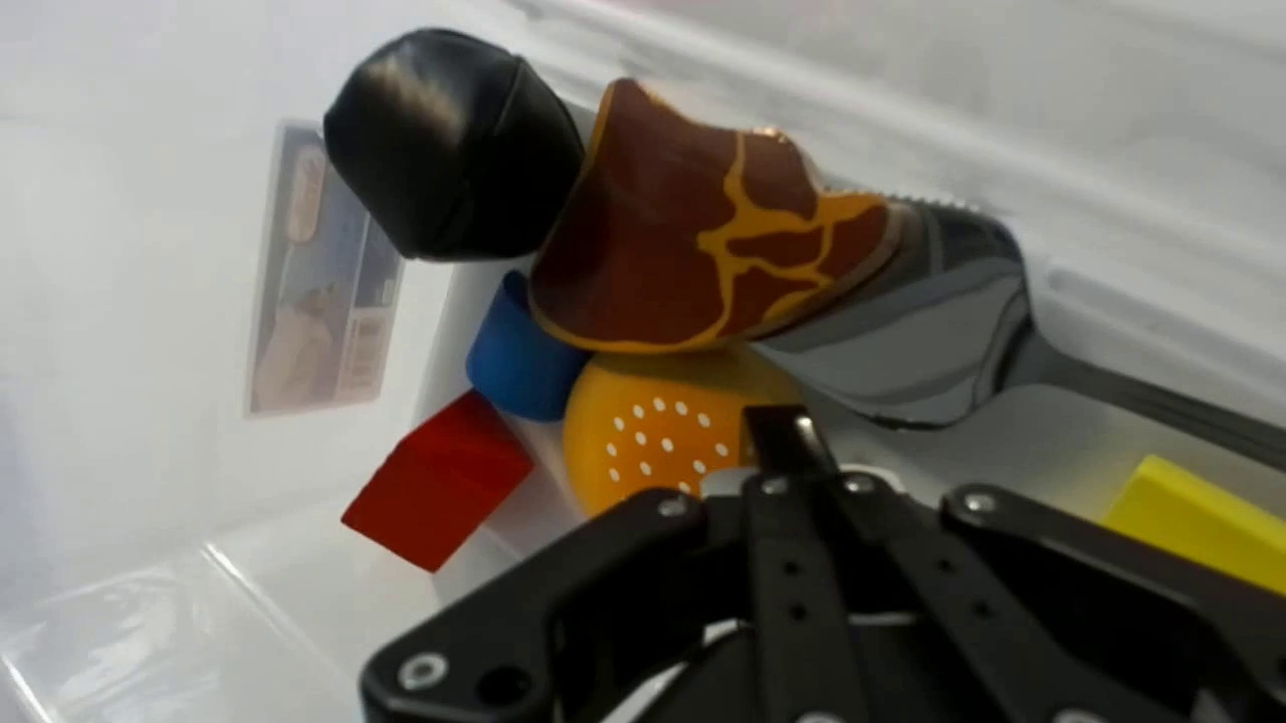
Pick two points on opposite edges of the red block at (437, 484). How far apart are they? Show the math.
True size ≈ 3.3 cm
Opposite edges: (397, 446), (479, 525)
Size in pixels = √((479 - 397)² + (525 - 446)²) = 114 px
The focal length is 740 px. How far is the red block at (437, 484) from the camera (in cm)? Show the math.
Depth = focal length × true size / size in pixels = 740 × 3.3 / 114 = 21.4 cm
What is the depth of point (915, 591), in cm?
9.3
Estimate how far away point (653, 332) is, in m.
0.17
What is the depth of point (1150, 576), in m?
0.10
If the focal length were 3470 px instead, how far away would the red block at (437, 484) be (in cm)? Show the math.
Depth = focal length × true size / size in pixels = 3470 × 3.3 / 114 = 100.4 cm
